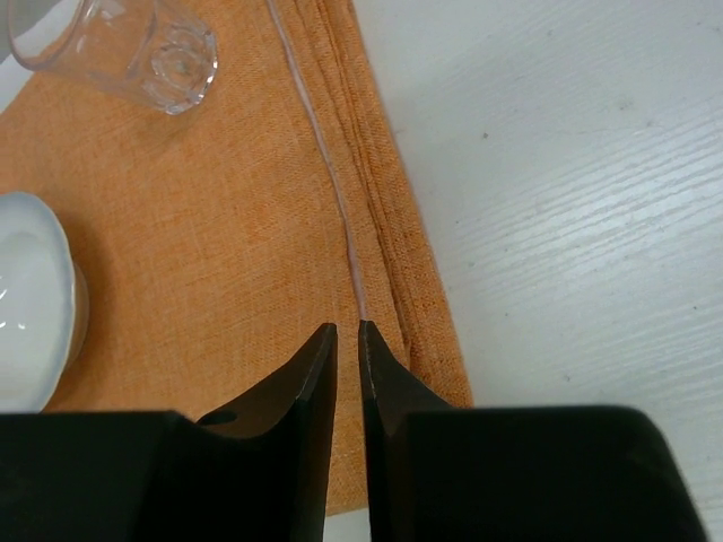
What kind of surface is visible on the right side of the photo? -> A white wood-grain surface
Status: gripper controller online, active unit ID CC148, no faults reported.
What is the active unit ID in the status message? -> CC148
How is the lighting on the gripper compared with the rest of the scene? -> The gripper is very dark, almost a silhouette, while the rest of the scene is brighter.
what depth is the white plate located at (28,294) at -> 34.7 centimetres
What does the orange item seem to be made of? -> It seems to be made of woven fabric.
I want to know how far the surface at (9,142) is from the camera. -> 39.3 centimetres
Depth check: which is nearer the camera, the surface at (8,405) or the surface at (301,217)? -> the surface at (301,217)
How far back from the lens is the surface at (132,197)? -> 31.9 centimetres
